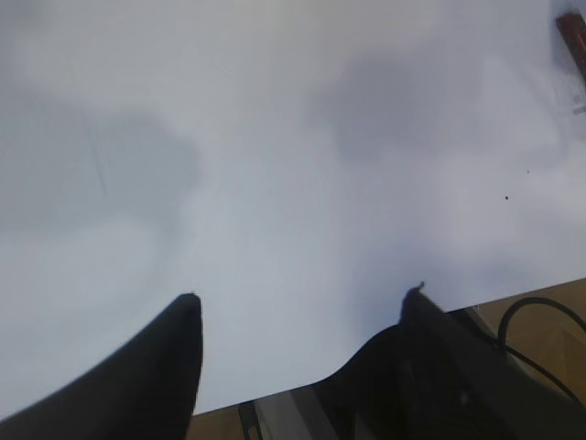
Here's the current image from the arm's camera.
Prompt: Check if the surface at <451, 356> is closer to camera than the surface at <233, 230>. Return a boolean.
Response: true

Prompt: Which is the far one, the surface at <125, 240> or the surface at <520, 185>?
Response: surface at <520, 185>

Prompt: What's the distance to the surface at <156, 264> from the camera position? Give it in cm. Round it. Leave out the unit.
Response: 27

